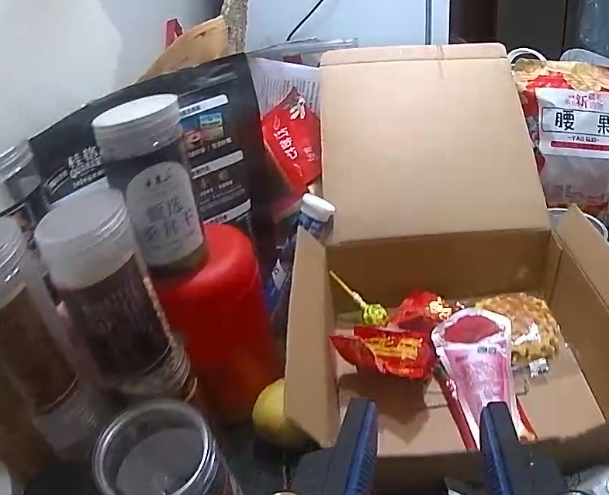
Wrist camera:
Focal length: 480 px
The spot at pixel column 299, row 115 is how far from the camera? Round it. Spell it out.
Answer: sixty-one centimetres
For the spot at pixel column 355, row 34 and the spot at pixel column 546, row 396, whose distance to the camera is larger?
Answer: the spot at pixel column 355, row 34
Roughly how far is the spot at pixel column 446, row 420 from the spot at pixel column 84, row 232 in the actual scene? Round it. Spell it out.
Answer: thirty-one centimetres
